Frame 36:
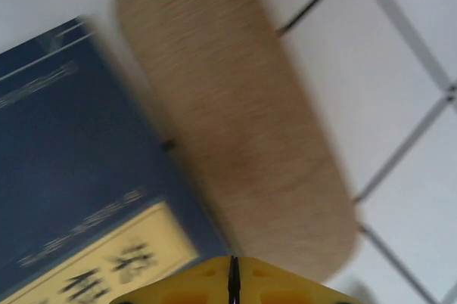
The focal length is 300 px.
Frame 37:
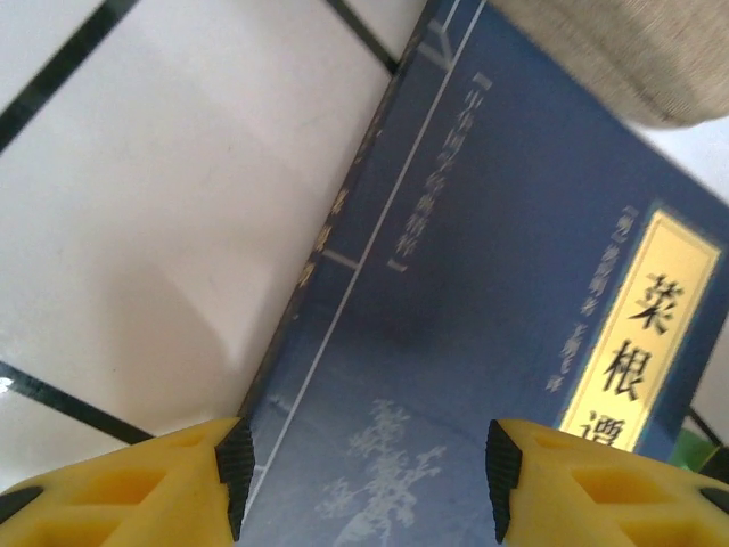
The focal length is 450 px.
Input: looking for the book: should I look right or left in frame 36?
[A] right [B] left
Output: [B] left
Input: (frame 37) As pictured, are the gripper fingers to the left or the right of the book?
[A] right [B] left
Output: [B] left
